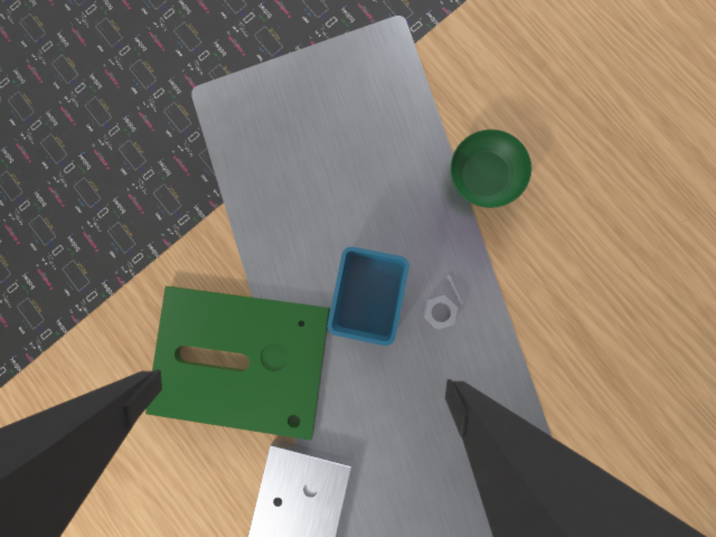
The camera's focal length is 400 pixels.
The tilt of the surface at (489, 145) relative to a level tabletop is 41 deg.
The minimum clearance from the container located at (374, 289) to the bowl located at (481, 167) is 9 centimetres.
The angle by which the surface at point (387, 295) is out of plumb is 90 deg.
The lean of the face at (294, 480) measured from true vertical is 90 deg.
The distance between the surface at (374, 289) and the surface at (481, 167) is 18 centimetres.
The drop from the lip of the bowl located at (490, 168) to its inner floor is 2 centimetres.
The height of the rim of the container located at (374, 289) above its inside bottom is 5 centimetres.
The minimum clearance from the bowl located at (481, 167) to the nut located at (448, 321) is 10 centimetres.
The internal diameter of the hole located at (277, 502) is 1 centimetre.
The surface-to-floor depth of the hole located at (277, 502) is 1 centimetre.
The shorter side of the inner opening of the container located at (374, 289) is 6 centimetres.
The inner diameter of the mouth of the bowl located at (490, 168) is 8 centimetres.
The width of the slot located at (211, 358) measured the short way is 2 centimetres.
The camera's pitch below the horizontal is 85 deg.
